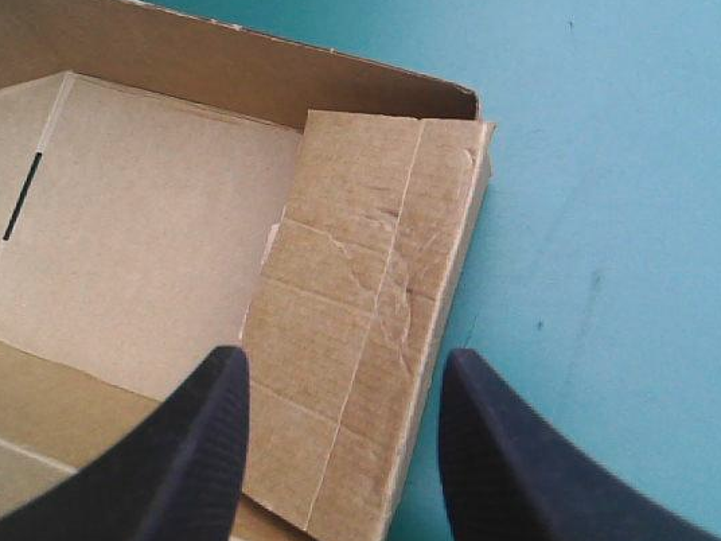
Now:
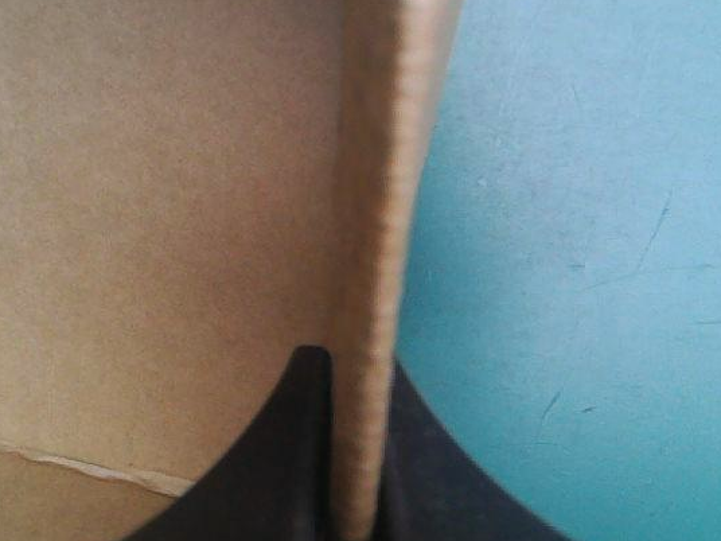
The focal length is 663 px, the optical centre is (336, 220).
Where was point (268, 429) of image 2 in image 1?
on the gripper
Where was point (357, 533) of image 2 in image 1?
moved
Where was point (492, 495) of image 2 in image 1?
on the gripper
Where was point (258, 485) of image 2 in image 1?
on the gripper
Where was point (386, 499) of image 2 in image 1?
on the gripper
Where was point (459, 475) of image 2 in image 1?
on the gripper
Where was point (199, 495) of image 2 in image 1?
on the gripper
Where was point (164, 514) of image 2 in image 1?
on the gripper
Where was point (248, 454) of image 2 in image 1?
on the gripper
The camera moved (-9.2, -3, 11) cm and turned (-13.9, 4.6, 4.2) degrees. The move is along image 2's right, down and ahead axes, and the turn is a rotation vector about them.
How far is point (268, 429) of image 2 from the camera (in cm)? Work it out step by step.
In image 1: it moves with the camera, so can't triangulate
Estimated depth ≈ 8.8 cm
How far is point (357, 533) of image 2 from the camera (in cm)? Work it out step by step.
In image 1: it moved, so can't triangulate
Estimated depth ≈ 9.6 cm
